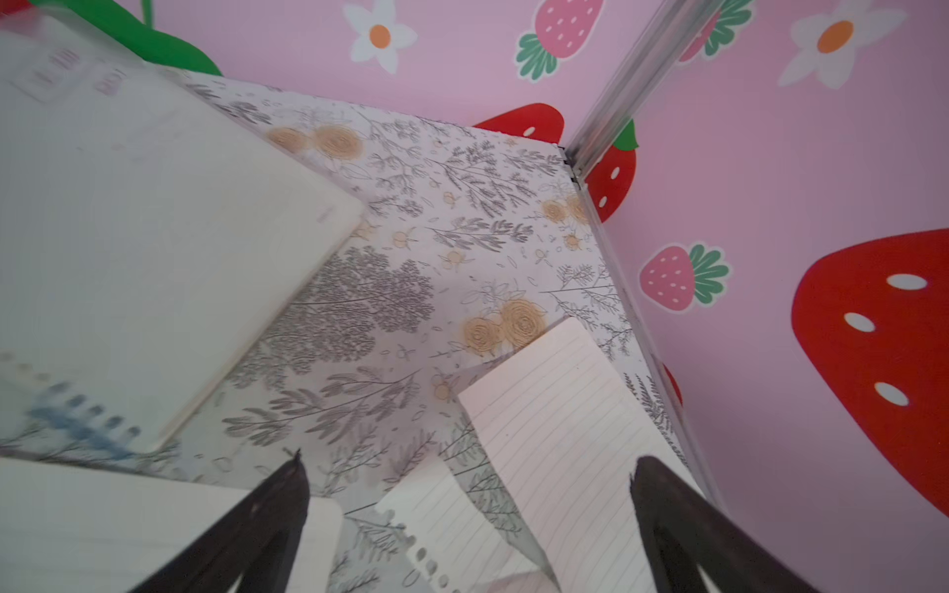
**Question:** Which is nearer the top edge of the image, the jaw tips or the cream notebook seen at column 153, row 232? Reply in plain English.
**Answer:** The cream notebook seen at column 153, row 232 is closer to the top edge than the jaw tips.

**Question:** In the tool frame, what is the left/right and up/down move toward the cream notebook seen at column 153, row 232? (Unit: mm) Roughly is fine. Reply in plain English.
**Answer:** The in-plane displacement from the gripper axis to the cream notebook seen at column 153, row 232 amounts to 191 mm left and 28 mm up.

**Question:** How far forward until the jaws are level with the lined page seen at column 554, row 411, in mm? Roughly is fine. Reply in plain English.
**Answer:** The axial distance from the jaws to the lined page seen at column 554, row 411 is 136 mm.

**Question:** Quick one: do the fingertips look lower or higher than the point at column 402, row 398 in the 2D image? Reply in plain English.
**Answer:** The fingertips are lower in the 2D image.

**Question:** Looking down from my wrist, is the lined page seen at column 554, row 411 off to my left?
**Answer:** no

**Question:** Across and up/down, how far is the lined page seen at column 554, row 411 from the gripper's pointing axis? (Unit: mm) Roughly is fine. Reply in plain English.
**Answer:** The sideways and vertical offset from the gripper's axis to the lined page seen at column 554, row 411 is 67 mm right and 111 mm down.

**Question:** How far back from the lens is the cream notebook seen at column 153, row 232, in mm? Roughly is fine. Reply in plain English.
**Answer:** The range from the camera to the cream notebook seen at column 153, row 232 is 200 mm.

